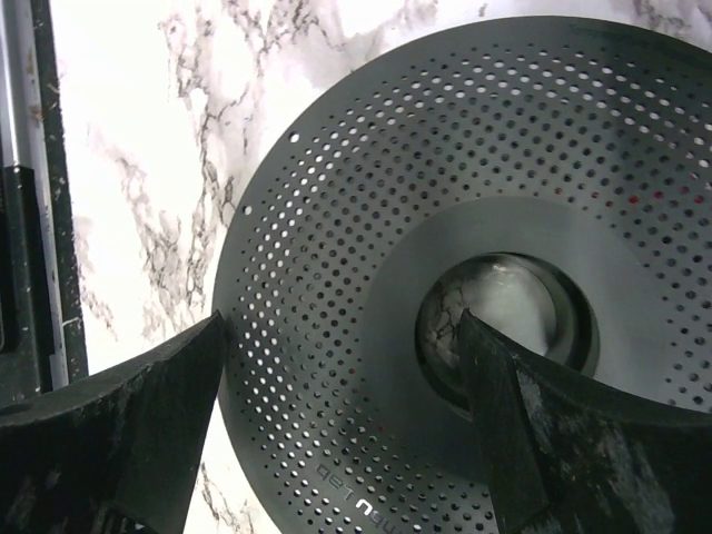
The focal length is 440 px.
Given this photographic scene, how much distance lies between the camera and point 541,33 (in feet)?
0.427

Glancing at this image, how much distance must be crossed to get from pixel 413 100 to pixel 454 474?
117mm

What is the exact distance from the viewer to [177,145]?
23.5cm

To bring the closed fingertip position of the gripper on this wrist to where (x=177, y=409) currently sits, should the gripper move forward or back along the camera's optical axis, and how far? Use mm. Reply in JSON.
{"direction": "back", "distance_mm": 41}

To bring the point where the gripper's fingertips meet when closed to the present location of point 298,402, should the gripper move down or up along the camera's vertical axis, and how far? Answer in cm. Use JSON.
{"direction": "down", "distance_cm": 2.4}

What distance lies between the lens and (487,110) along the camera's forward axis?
134 millimetres

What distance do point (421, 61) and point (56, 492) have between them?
5.50 inches

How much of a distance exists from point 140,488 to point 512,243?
0.114 metres

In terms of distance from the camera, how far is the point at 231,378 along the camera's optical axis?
149 millimetres

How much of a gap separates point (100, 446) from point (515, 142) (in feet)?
0.423

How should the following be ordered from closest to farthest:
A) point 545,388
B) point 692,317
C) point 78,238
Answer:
1. point 545,388
2. point 692,317
3. point 78,238

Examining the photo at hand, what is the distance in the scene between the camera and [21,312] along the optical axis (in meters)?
0.259

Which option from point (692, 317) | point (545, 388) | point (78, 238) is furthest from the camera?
point (78, 238)

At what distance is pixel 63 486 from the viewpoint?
0.067 metres

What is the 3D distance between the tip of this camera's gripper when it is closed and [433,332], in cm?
4.9

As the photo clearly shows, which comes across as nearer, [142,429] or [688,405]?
[142,429]

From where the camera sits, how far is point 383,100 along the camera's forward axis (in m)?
0.140

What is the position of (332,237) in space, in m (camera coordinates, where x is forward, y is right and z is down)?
(0.142, -0.009, -0.010)

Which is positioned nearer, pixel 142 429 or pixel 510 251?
pixel 142 429

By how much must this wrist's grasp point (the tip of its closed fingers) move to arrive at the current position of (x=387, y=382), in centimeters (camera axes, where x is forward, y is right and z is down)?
(-1.2, 1.5, 1.6)

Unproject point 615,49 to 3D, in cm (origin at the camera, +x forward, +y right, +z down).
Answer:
(12.6, 7.5, -6.4)

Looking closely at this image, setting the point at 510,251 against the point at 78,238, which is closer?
the point at 510,251

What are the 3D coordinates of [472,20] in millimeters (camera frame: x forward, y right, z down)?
(201, 53, -115)

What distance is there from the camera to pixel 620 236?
125 mm

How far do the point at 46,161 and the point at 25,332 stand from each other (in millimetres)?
105

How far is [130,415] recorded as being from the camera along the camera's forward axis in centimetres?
8.7

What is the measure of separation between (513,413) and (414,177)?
7.4cm
